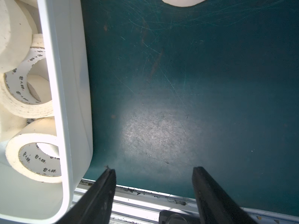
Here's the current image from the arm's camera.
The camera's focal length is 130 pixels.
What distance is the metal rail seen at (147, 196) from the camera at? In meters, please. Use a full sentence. The distance from the camera to the metal rail seen at (147, 196) is 0.262 meters.
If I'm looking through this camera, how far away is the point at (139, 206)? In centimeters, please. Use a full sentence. The point at (139, 206) has a depth from the camera of 26.4 centimeters.
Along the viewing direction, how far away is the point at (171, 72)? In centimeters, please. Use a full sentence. In this image, the depth of the point at (171, 72) is roughly 20.3 centimeters.
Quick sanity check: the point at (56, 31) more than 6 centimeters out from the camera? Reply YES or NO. YES
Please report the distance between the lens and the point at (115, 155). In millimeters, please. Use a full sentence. The distance between the lens and the point at (115, 155) is 257 millimeters.
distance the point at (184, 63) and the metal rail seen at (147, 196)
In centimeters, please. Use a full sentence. The direct distance between the point at (184, 63) and the metal rail seen at (147, 196) works out to 24.9 centimeters.
